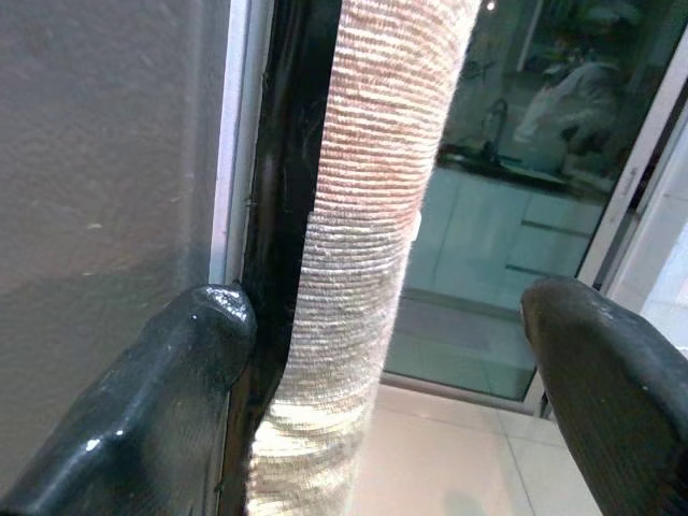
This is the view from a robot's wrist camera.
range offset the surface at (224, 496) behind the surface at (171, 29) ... 3cm.
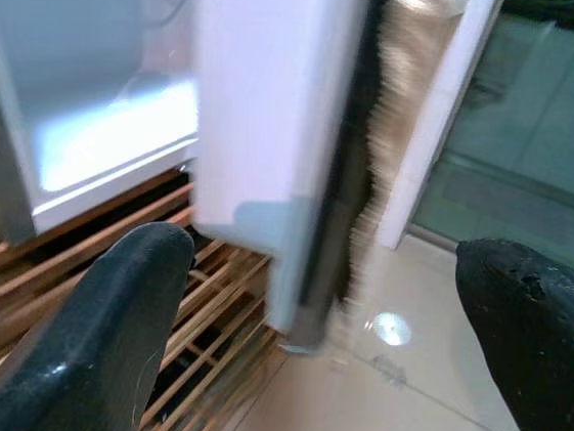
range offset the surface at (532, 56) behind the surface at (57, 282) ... 72cm.
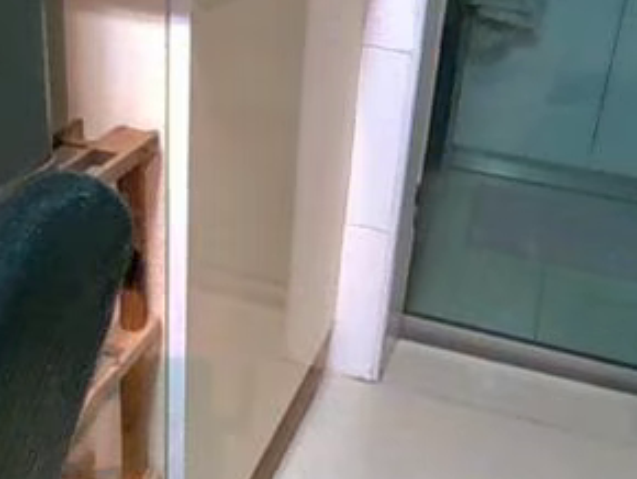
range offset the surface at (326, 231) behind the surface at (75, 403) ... 104cm.
